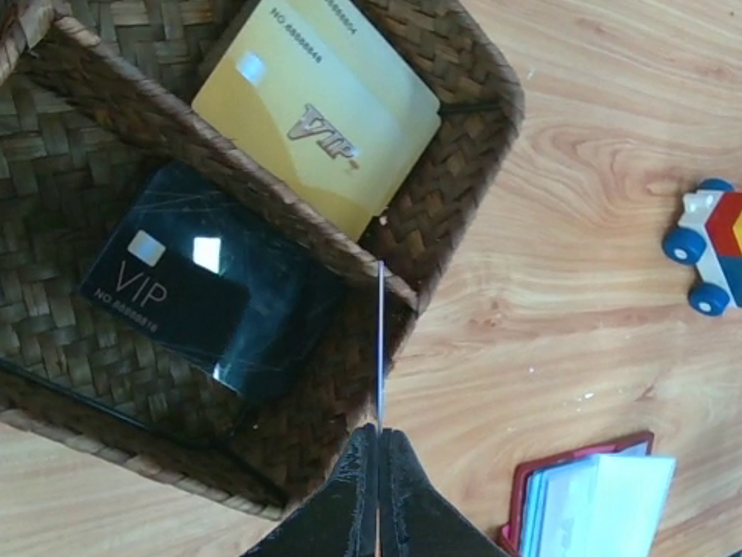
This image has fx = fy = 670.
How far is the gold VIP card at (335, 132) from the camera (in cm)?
26.7
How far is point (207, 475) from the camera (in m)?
0.234
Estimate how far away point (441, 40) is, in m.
0.254
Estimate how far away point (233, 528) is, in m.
0.317
